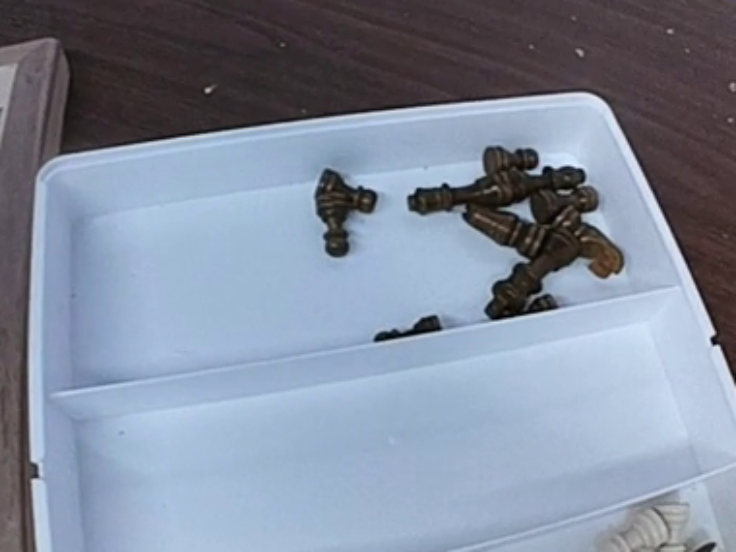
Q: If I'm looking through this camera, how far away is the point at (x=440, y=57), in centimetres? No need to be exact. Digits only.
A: 37
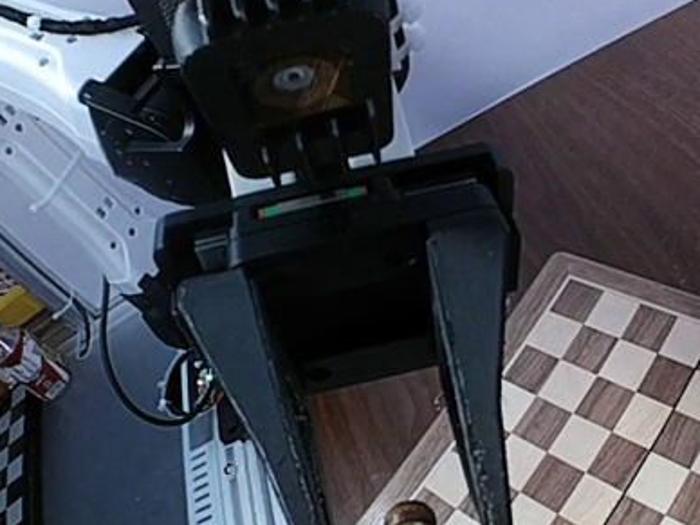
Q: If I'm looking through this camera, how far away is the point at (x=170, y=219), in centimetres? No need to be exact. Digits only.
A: 17
